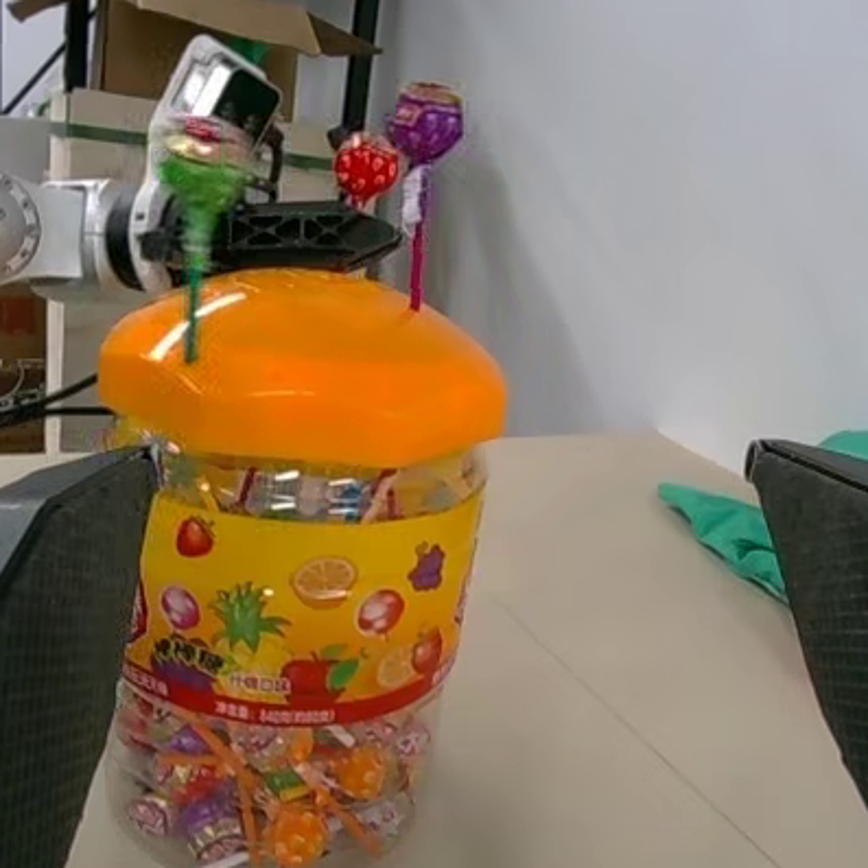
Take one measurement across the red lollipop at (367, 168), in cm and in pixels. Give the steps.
Physical size: about 2.7 cm
Edges: (346, 140), (384, 190)
Apparent size = sqrt((384 - 346)^2 + (190 - 140)^2) = 63 px
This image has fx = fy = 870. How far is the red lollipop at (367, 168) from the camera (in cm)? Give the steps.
Depth = focal length * physical size / apparent size = 870 * 2.7 / 63 = 37.3 cm
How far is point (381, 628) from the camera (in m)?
0.30
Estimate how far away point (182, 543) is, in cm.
28.3
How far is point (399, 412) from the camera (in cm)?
27.7
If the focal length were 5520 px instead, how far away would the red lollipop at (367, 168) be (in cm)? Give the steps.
Depth = focal length * physical size / apparent size = 5520 * 2.7 / 63 = 236.6 cm
